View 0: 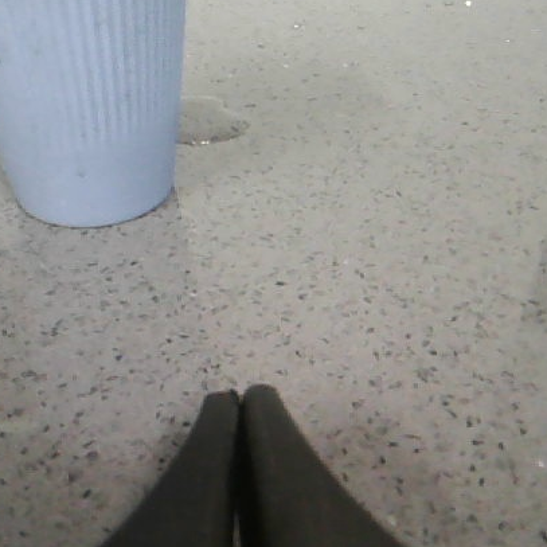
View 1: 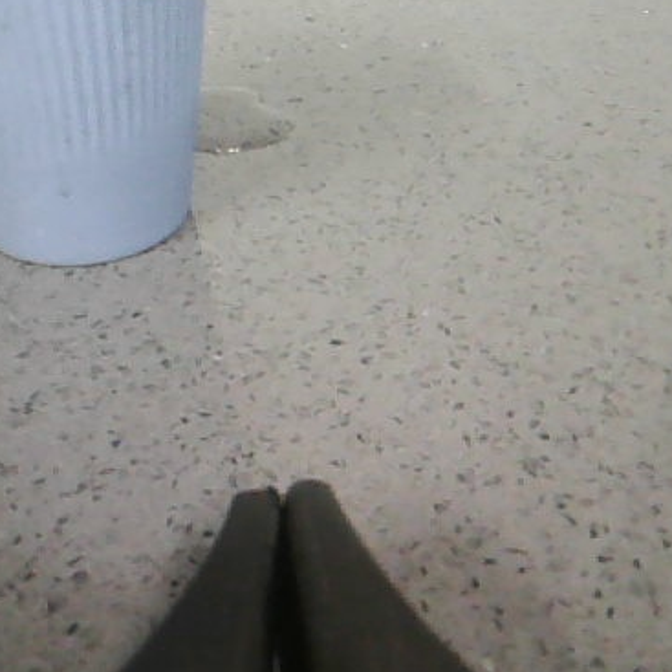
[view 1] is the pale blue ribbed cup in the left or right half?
Left.
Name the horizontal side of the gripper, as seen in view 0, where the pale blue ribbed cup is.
Left.
